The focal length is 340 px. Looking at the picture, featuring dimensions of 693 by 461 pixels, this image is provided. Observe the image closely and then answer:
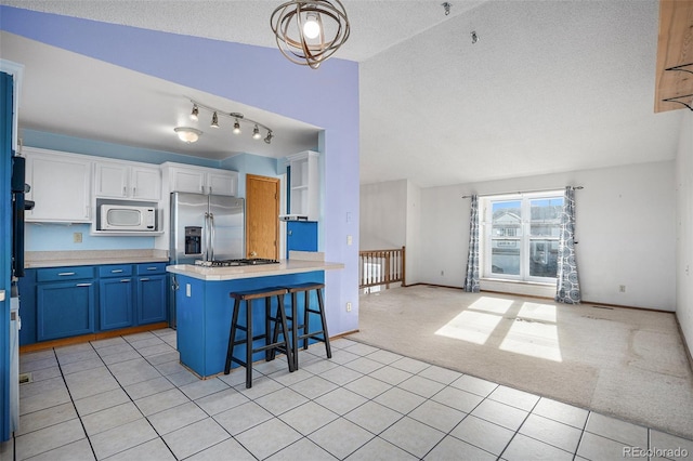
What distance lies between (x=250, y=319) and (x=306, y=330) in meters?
0.86

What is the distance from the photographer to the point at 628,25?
10.3ft

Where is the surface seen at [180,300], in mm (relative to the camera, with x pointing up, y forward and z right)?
(-653, 3174, -1554)

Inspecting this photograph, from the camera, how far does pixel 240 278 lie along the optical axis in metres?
3.04

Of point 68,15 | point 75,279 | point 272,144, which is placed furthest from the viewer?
point 272,144

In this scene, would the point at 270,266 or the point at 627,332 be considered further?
the point at 627,332

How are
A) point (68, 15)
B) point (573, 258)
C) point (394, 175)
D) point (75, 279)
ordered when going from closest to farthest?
point (68, 15), point (75, 279), point (573, 258), point (394, 175)

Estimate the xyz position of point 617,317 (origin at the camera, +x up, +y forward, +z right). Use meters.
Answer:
(-1.30, 5.04, 4.03)

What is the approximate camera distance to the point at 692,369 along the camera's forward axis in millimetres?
3102

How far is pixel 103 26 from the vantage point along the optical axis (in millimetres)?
2395

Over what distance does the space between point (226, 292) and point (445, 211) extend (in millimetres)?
5950

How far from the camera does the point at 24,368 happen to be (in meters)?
3.08

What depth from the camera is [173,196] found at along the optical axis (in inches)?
174

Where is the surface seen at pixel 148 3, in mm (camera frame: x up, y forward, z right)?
(1496, 2238, -1303)

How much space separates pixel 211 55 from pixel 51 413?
298 cm

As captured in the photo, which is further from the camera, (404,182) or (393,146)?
(404,182)

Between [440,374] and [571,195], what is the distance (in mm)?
4780

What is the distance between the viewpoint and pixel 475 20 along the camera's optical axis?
3.43m

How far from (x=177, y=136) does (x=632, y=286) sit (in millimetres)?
7275

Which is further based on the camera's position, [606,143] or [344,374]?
[606,143]

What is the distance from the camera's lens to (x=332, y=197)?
13.2ft

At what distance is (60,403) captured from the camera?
2.45 metres

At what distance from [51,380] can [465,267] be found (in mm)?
6892
